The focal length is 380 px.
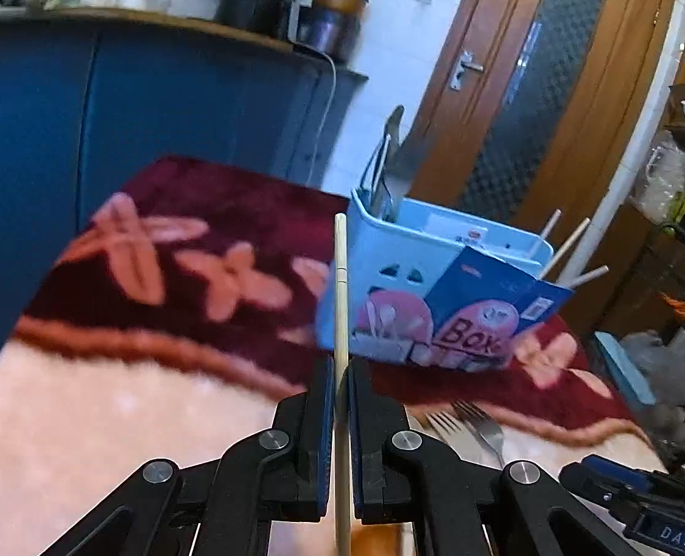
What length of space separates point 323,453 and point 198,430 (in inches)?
5.20

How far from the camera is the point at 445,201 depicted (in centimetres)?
154.1

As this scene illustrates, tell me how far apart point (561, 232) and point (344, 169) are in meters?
0.996

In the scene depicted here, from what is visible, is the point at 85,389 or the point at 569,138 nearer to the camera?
the point at 85,389

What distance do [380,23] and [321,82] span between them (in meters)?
0.489

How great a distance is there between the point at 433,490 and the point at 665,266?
68.4cm

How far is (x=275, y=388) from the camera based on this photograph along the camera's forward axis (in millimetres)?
223

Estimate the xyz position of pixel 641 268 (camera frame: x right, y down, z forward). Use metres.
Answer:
(0.579, -0.014, 0.559)

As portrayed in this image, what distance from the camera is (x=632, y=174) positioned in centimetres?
111.6

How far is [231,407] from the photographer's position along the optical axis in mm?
200

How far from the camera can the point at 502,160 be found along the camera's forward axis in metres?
1.389

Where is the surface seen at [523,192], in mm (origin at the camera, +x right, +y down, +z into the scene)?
(752, -352, 1408)

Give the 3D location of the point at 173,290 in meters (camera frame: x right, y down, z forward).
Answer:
(-0.134, 0.010, 0.276)

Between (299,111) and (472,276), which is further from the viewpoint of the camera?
(299,111)

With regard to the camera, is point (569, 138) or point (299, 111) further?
point (569, 138)

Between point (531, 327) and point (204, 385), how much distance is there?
0.244 meters

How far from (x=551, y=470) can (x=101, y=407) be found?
0.305 metres

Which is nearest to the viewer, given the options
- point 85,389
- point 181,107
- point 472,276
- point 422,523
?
point 422,523

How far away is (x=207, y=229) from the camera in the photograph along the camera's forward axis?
1.151 ft

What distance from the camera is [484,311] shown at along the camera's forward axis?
0.250 m

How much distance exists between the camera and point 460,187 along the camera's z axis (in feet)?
4.908

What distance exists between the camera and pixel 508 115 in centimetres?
130.3

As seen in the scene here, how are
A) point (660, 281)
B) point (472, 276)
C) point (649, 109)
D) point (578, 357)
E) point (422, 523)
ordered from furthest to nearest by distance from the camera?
point (649, 109)
point (660, 281)
point (578, 357)
point (472, 276)
point (422, 523)
